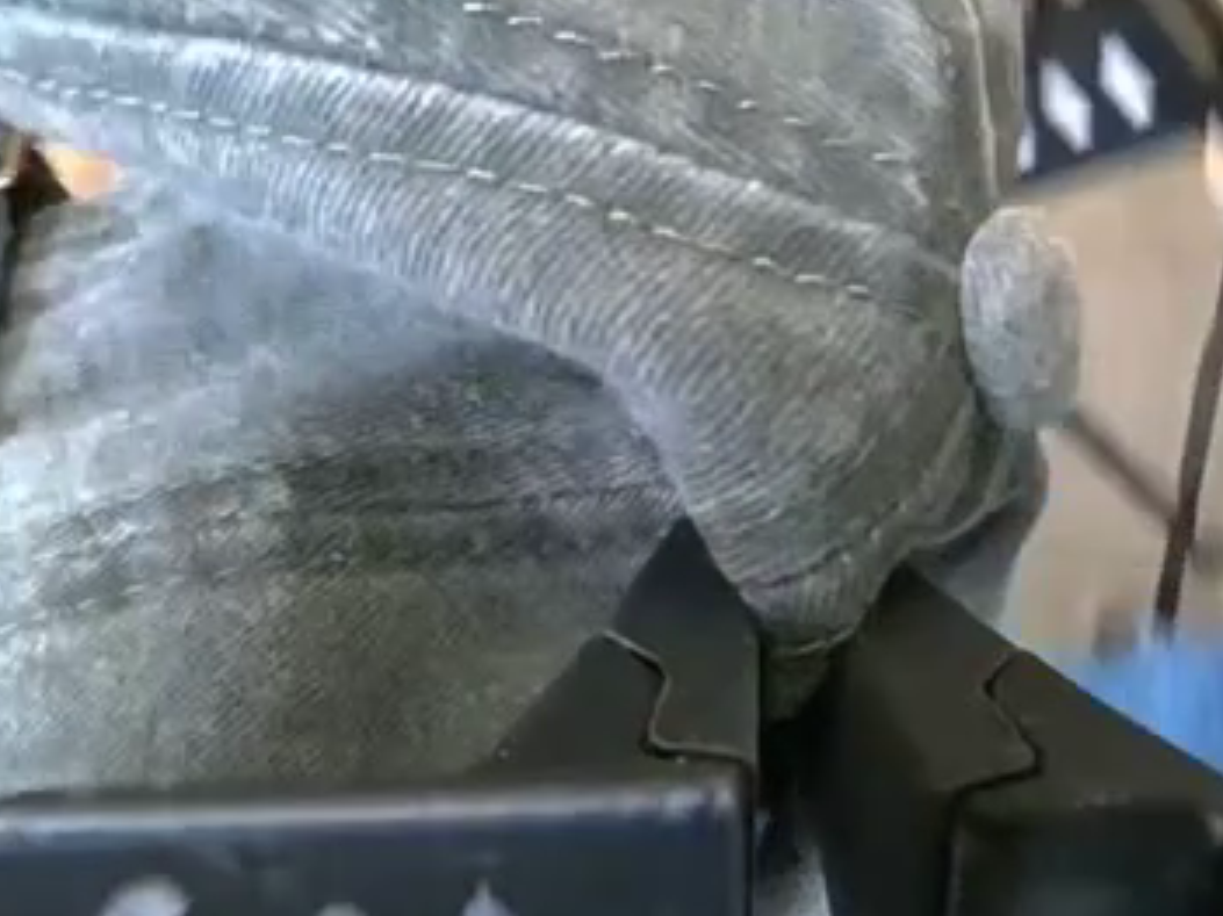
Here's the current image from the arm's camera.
Q1. Tell me the distance from the camera to the top button.
A1. 9.4 cm

Q2. What's the physical length of the top button?
A2. 2.0 cm

